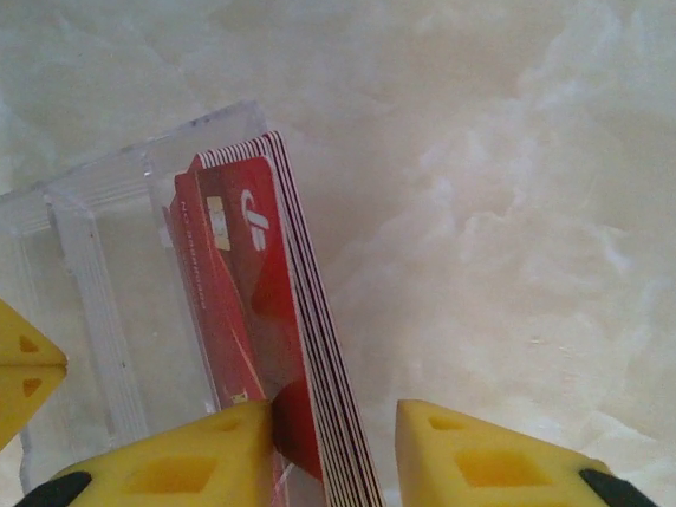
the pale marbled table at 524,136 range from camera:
168mm
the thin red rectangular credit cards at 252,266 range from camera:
94mm
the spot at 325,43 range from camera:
173mm
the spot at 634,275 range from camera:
165mm
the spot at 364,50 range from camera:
172mm
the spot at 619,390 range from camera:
166mm
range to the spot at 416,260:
171mm
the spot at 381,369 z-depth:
172mm
